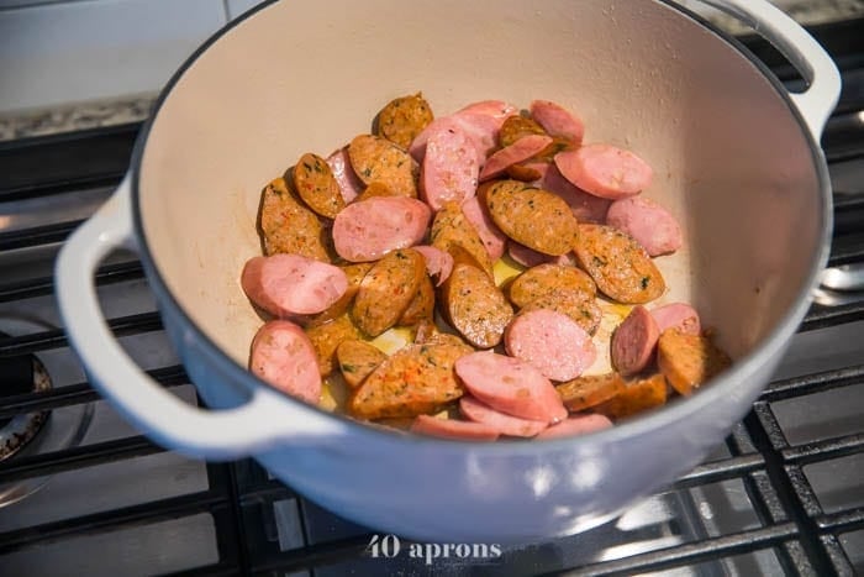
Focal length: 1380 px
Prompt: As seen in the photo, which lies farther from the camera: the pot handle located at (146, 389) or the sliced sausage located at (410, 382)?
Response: the sliced sausage

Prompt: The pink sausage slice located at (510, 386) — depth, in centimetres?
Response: 54.4 centimeters

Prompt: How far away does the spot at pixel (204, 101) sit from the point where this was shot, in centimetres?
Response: 57.5 centimeters

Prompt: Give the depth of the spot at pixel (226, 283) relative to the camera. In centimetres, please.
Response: 60.4 centimeters

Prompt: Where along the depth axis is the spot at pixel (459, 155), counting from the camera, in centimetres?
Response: 64.7 centimeters

